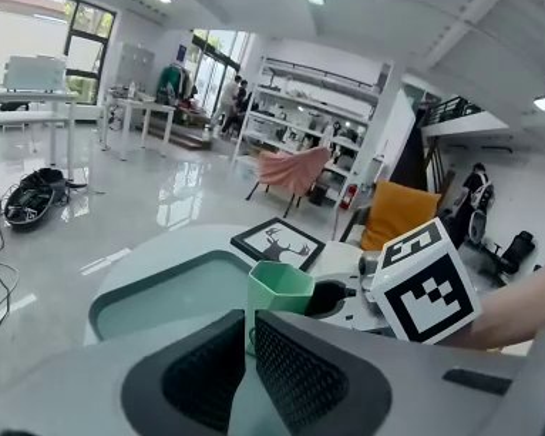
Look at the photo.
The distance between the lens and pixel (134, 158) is 241.6 centimetres.
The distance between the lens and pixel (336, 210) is 339.2 centimetres.
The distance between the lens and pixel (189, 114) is 446.2 centimetres.
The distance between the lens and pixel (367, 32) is 259.7 centimetres.
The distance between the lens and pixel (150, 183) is 198.7 centimetres.
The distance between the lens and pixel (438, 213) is 495.9 centimetres.
